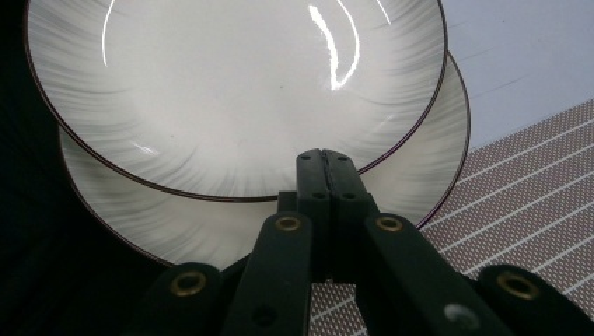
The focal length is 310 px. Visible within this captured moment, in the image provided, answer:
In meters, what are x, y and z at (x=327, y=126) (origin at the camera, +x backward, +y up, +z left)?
(-0.172, 0.023, -0.017)

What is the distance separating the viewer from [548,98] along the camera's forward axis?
192mm

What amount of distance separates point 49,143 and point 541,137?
34.8 cm

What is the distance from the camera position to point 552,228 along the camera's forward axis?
150 millimetres

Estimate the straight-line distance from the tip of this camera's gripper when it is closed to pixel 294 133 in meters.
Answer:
0.064

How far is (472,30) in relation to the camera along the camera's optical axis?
22.2 cm

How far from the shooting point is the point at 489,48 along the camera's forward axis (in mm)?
213

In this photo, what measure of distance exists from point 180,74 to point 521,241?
20.3 cm

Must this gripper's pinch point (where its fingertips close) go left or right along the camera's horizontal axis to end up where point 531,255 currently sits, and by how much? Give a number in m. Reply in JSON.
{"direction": "right", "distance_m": 0.102}

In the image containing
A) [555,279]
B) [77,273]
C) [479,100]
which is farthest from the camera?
[77,273]

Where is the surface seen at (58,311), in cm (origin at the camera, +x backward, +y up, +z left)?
(-21.5, -10.2, 17.0)

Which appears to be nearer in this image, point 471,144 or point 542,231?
point 542,231

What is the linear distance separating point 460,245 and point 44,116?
0.312 metres

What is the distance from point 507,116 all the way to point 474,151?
1.52 inches

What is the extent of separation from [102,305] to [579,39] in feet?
1.301

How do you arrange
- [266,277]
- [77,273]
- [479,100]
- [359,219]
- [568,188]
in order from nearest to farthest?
[266,277], [359,219], [568,188], [479,100], [77,273]

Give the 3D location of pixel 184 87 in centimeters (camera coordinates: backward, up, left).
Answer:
(-17.9, 4.7, 6.6)

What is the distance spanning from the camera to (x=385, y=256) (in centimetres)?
6.0

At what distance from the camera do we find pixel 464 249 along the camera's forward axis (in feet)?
0.471

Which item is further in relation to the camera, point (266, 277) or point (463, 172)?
point (463, 172)

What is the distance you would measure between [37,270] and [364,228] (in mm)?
264

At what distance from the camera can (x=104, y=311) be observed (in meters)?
0.218

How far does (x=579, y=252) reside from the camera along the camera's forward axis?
144mm

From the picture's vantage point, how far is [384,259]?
0.197ft

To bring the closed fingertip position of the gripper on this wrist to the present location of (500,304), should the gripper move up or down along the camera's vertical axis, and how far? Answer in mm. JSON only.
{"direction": "down", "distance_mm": 17}

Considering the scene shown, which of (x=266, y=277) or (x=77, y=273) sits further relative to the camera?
(x=77, y=273)

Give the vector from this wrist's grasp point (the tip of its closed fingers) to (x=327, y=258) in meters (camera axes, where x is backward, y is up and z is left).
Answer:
(0.031, -0.018, 0.001)
